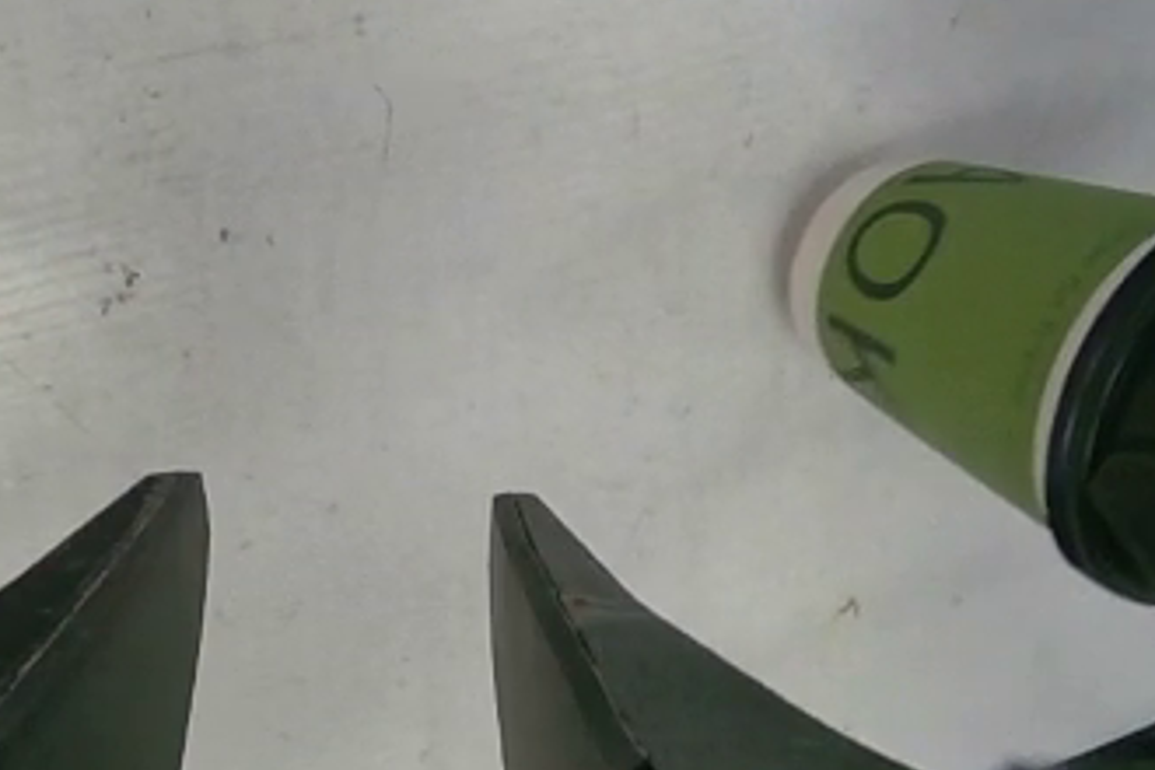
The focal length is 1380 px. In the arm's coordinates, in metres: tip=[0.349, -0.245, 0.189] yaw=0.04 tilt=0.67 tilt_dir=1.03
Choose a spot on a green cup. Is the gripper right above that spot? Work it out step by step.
Green cup: at (1044, 323)
Where the gripper would land: (60, 190)
Offset right in the image: about 0.176 m
Offset up in the image: about -0.020 m
Image right, in the arm's axes = (cos(yaw), sin(yaw)) = (cos(0.04), sin(0.04)) = (0.999, 0.040)
Image up, in the arm's axes = (-sin(yaw), cos(yaw)) = (-0.040, 0.999)
Move = offset right * image right + offset up * image up = 0.176 * (0.999, 0.040) + (-0.020) * (-0.040, 0.999) = (0.177, -0.013) m
New position = tip + move = (0.349, -0.245) + (0.177, -0.013) = (0.526, -0.258) m
Distance to move = sqrt(0.177^2 + (-0.013)^2) = 0.177 m
Lined up (within 0.02 m)? 0.177 >= 0.02, so no
